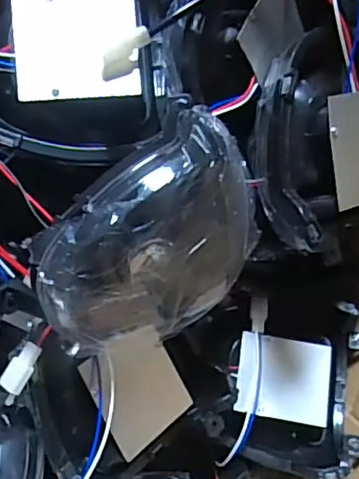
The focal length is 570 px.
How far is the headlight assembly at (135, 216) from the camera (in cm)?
31.4
